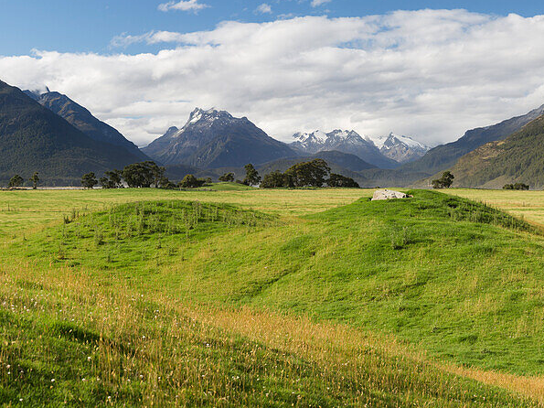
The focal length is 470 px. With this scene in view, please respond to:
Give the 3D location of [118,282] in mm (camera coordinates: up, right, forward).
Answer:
(-3095, -6017, 18871)

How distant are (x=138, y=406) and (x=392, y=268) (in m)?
16.2

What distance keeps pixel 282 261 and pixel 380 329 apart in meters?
8.05

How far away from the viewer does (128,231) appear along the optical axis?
101ft

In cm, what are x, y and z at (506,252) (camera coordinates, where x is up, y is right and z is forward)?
(-227, 1086, 2099)

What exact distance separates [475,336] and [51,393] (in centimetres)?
1324

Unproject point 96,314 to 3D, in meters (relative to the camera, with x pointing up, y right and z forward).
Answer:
(-2.35, -3.71, 10.21)

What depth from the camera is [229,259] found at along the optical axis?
24817 mm

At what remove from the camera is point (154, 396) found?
664 cm

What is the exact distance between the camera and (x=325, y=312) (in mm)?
17716

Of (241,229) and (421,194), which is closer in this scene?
(241,229)

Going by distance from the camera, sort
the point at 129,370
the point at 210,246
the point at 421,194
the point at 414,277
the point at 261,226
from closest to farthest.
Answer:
the point at 129,370 < the point at 414,277 < the point at 210,246 < the point at 261,226 < the point at 421,194

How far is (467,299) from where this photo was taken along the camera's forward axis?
17.5 metres

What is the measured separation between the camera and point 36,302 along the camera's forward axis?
33.8ft

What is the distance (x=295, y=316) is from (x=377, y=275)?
5.40 meters

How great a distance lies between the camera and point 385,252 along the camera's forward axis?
2264 cm

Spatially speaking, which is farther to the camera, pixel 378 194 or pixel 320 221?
pixel 378 194

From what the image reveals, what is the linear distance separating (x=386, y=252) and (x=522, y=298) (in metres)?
6.82

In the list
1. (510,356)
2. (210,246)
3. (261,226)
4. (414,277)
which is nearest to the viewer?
(510,356)

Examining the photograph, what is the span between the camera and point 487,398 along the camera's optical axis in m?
9.14

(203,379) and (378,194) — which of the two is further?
(378,194)

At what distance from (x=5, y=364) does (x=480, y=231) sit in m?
23.3

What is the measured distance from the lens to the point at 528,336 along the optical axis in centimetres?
1489
